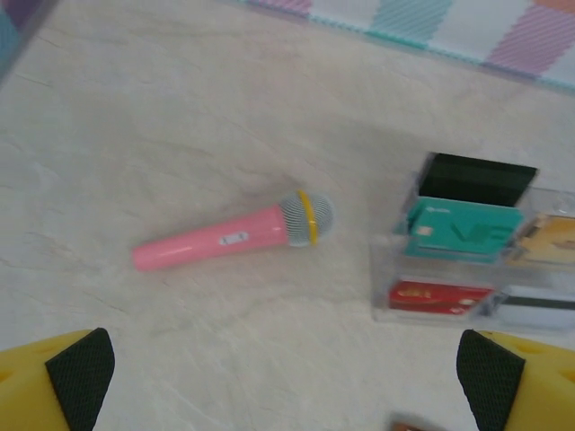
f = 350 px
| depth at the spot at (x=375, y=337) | 31.7 cm |
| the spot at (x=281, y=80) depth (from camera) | 42.1 cm |
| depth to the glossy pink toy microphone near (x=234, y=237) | 30.2 cm |
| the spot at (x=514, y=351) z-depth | 7.5 cm |
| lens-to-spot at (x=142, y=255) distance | 29.5 cm |
